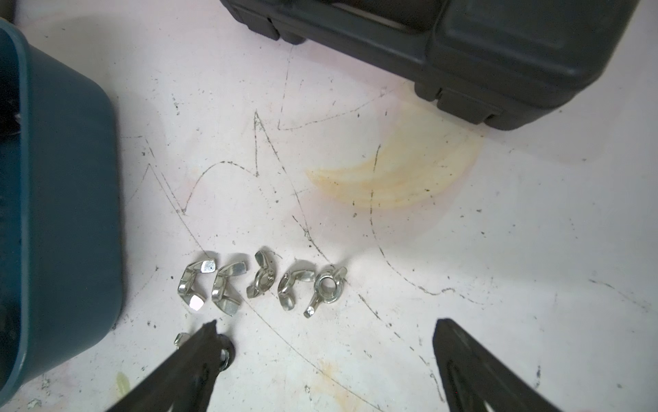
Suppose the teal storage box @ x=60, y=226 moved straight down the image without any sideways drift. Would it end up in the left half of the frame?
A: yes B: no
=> A: yes
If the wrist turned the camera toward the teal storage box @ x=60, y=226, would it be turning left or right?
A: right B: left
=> B: left
